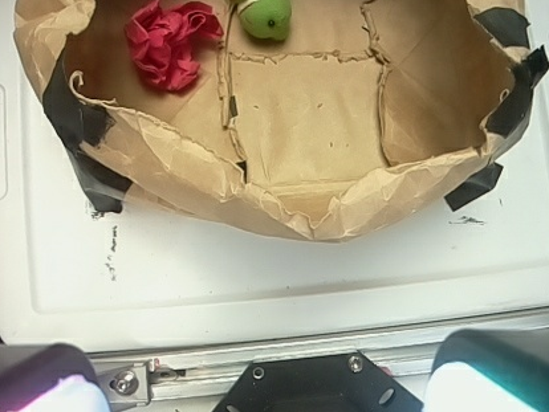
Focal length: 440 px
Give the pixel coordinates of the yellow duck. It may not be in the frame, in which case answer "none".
none
